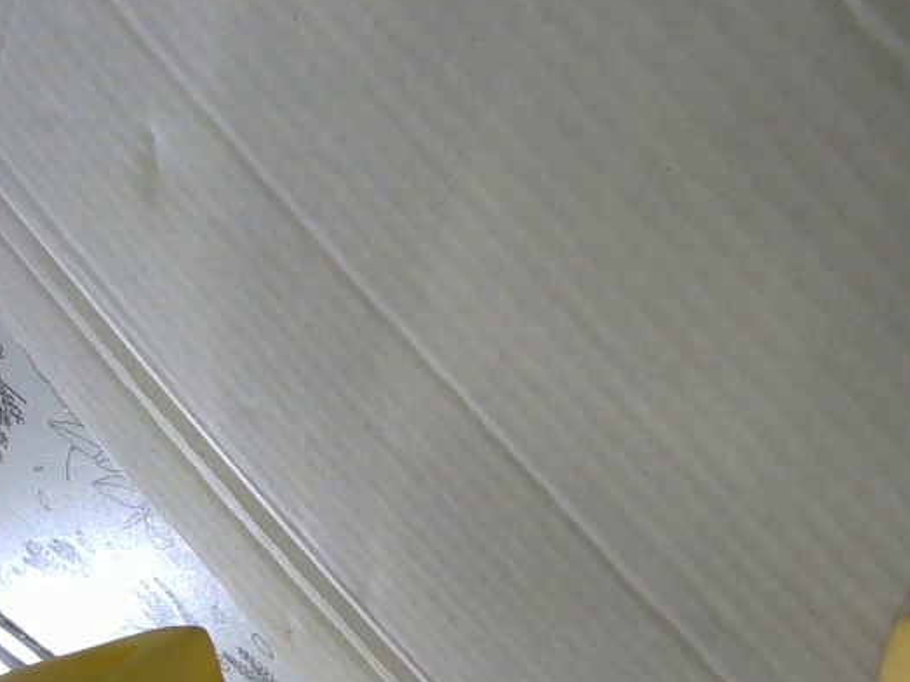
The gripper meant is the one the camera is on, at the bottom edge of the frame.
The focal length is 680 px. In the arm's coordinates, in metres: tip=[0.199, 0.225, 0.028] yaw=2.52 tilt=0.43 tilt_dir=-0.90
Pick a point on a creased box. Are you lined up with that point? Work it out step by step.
Creased box: at (594, 327)
Where the gripper would land: (600, 582)
Error right in the picture ≈ -0.001 m
Error up in the picture ≈ 0.042 m
Picture right, in the arm's axes = (cos(yaw), sin(yaw)) = (cos(2.52), sin(2.52)) = (-0.813, 0.582)
Picture up, in the arm's axes = (-sin(yaw), cos(yaw)) = (-0.582, -0.813)
Move = error right * picture right + error up * picture up = -0.001 * (-0.813, 0.582) + 0.042 * (-0.582, -0.813) = (-0.024, -0.035) m
Goal = tip + move = (0.199, 0.225) + (-0.024, -0.035) = (0.175, 0.190) m
Distance to move = sqrt((-0.024)^2 + (-0.035)^2) = 0.042 m
Lined up (within 0.02 m)? 0.042 >= 0.02, so no
